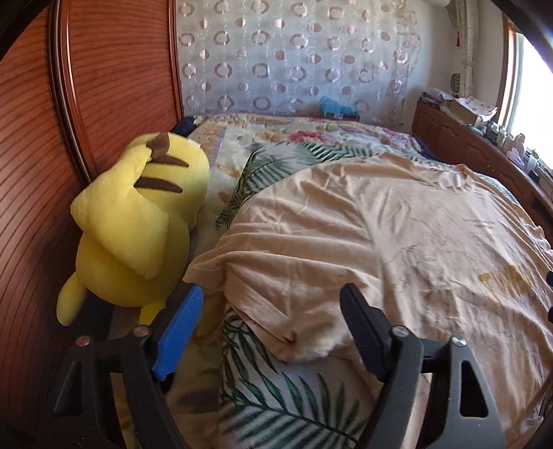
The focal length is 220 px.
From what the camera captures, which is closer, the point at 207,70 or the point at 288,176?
the point at 288,176

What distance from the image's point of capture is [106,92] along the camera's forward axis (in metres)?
0.40

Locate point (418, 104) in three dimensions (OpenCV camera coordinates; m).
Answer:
(1.397, -1.187, 1.633)

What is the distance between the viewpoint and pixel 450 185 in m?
0.29

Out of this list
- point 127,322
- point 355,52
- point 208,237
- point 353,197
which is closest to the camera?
point 353,197

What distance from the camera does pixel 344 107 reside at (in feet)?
5.47

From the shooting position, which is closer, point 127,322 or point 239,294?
point 239,294

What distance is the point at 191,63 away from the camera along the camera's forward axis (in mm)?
1410

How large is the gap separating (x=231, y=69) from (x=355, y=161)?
5.732 ft

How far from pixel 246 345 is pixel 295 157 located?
26.1cm

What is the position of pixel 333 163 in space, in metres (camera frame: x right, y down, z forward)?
(0.078, -0.082, 0.288)

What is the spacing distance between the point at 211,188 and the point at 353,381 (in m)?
0.57

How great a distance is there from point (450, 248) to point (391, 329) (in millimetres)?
195

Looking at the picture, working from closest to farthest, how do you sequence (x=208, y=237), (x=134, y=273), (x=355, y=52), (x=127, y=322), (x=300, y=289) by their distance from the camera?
(x=300, y=289) < (x=134, y=273) < (x=127, y=322) < (x=208, y=237) < (x=355, y=52)

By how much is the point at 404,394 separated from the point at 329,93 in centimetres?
204.7

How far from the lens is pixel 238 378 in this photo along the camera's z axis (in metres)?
0.11

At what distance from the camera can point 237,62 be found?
1450 millimetres

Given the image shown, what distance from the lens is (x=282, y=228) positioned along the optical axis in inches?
8.02

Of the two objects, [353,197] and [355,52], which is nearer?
[353,197]

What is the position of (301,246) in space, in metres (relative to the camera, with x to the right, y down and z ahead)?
(0.021, 0.018, 0.184)

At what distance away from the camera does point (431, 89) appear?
141.1 cm

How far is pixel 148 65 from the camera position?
571 millimetres

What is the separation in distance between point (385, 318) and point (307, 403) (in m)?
0.08
